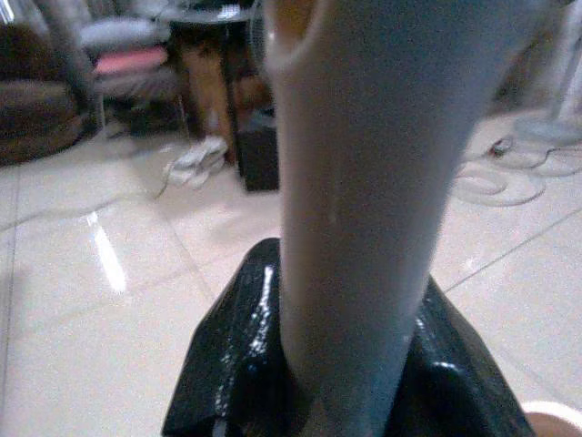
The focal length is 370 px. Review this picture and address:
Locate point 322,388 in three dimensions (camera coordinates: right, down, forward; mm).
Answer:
(4, 26, 56)

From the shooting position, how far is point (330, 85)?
0.048 metres

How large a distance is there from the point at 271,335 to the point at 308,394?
0.036ft

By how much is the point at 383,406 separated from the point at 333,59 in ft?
0.170

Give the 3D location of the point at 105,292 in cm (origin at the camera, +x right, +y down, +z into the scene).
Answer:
(-53.9, 21.1, 106.7)

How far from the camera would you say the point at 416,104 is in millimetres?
47

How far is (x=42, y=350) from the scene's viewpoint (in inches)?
36.20

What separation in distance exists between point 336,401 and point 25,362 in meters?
1.105

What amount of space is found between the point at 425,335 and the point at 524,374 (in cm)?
97.9

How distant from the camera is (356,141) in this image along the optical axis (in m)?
0.050

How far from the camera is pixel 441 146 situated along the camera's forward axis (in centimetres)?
5.1

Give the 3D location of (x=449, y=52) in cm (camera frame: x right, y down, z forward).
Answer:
(1.9, -2.0, 4.4)

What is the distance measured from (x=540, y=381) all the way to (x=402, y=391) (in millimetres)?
987

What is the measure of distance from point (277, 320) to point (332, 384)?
1.3 cm

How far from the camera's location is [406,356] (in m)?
0.057

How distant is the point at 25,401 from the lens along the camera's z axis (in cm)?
82.5

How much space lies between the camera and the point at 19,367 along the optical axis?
886 mm

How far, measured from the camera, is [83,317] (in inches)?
39.26
